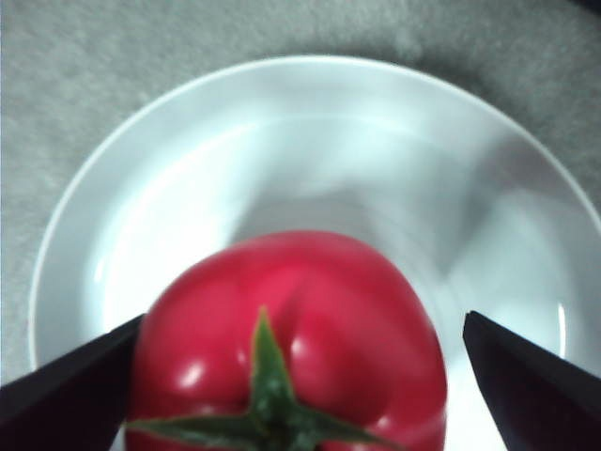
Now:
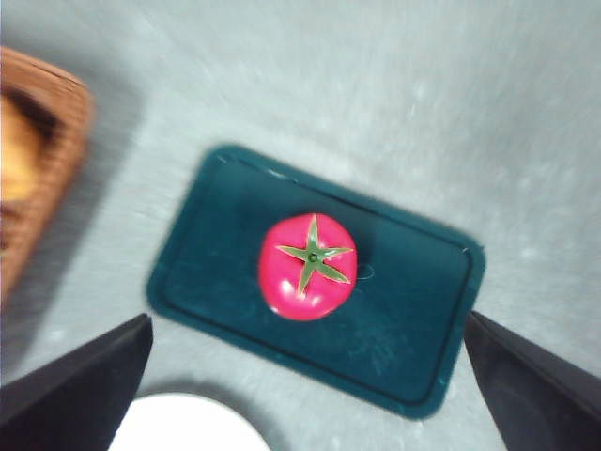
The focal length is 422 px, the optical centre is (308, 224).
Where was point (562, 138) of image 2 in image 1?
out of view
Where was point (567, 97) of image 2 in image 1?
out of view
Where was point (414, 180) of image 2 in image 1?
out of view
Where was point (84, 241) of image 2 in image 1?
out of view
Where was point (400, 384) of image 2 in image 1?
out of view
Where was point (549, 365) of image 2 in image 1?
on the gripper
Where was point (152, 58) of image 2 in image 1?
out of view
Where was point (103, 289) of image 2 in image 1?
out of view
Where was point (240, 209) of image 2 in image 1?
out of view
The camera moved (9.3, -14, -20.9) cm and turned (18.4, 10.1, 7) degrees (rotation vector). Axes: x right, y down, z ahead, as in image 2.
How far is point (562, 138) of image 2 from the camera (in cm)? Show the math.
In image 1: out of view, so can't triangulate
Depth by eye ≈ 40.1 cm
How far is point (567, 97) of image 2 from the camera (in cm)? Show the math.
In image 1: out of view, so can't triangulate
Depth by eye ≈ 40.9 cm
